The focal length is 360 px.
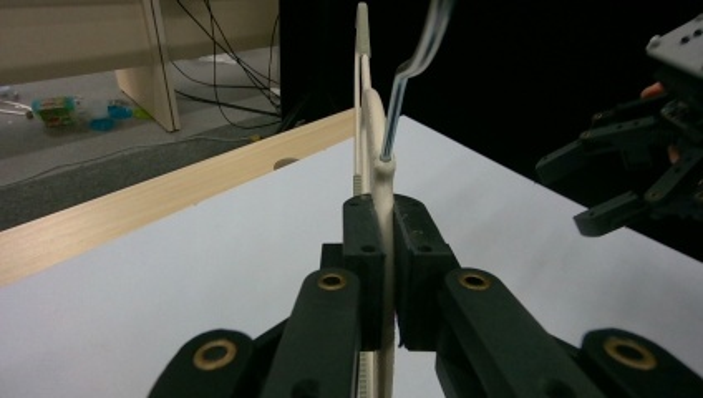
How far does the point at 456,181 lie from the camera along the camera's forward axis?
1.665 ft

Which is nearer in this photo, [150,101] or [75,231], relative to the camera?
[75,231]

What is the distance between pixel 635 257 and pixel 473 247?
0.21 m

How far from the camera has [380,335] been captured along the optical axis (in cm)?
8.4

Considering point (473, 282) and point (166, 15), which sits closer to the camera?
point (473, 282)

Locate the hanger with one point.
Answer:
(378, 174)

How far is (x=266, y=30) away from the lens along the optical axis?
1.70 m

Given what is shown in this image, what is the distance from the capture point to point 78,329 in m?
0.28

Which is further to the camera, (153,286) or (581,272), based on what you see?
(581,272)

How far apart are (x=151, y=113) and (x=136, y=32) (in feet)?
1.47

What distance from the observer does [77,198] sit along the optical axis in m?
1.26

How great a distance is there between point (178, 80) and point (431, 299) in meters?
2.33

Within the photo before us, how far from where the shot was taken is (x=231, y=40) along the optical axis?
1.61 metres

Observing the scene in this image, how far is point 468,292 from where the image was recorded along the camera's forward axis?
6.8cm

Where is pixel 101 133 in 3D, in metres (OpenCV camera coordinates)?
(-1.102, -0.289, 1.575)

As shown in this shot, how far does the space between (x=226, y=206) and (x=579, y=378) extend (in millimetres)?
396

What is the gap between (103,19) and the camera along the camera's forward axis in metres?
1.25

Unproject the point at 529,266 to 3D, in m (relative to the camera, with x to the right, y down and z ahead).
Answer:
(0.199, 0.075, 0.400)
